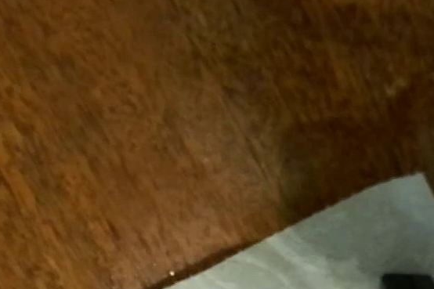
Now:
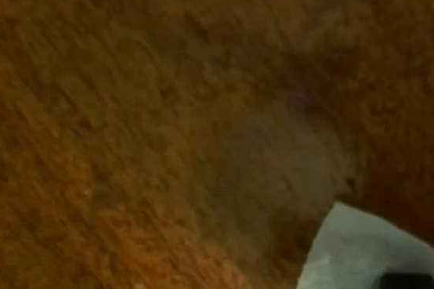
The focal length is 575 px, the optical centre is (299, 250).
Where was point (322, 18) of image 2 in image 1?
out of view
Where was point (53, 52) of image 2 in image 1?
out of view
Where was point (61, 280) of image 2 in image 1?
out of view
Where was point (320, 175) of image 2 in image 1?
out of view
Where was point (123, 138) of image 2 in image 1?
out of view
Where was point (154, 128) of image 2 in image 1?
out of view
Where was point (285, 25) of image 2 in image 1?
out of view
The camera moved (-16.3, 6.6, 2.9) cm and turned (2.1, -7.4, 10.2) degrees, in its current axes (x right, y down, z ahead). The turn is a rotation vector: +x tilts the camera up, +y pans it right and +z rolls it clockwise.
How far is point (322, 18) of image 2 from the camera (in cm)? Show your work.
Same point in image 1: out of view, so can't triangulate
Depth ≈ 15.6 cm
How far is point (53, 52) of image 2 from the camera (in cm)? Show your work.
Same point in image 1: out of view, so can't triangulate
Depth ≈ 16.5 cm
